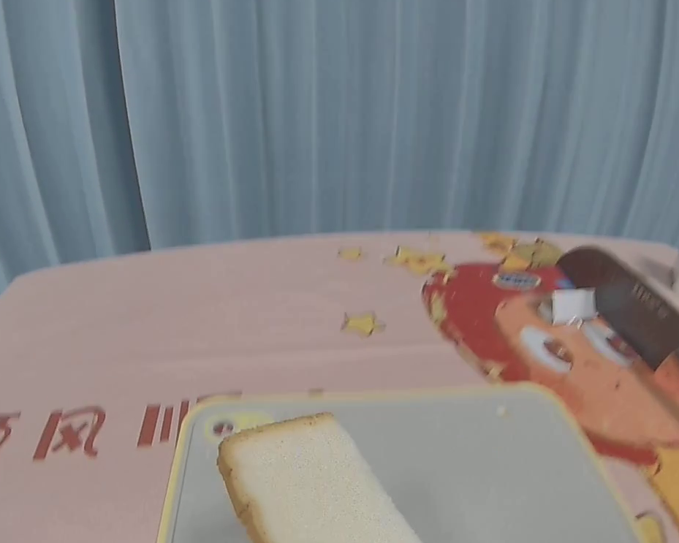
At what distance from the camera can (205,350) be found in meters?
0.28

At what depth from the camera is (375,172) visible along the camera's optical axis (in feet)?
3.39

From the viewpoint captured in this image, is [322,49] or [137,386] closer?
[137,386]

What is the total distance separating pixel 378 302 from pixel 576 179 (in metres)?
1.18

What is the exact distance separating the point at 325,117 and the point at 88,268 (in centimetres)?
68.9

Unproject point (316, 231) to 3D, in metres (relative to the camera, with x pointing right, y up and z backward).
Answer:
(-0.060, 0.111, -1.065)

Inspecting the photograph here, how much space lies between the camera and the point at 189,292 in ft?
1.23

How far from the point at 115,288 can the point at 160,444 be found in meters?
0.26

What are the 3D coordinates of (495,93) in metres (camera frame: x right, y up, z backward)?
(0.428, 0.501, -1.028)

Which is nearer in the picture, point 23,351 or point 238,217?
point 23,351

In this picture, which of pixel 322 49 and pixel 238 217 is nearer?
pixel 322 49

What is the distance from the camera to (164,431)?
204 millimetres

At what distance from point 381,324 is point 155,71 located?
819mm

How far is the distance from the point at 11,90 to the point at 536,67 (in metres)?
1.31

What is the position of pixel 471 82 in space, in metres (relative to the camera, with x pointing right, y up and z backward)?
(0.349, 0.504, -0.985)

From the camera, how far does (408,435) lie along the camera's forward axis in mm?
213

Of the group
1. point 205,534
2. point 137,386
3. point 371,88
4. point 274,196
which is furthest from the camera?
point 274,196

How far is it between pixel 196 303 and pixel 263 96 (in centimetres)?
74.0

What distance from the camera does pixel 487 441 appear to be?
21.1 cm

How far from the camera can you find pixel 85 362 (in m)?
0.26

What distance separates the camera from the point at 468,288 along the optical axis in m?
0.41

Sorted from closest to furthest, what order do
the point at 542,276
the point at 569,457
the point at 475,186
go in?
the point at 569,457
the point at 542,276
the point at 475,186

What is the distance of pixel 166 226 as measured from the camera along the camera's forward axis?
36.23 inches
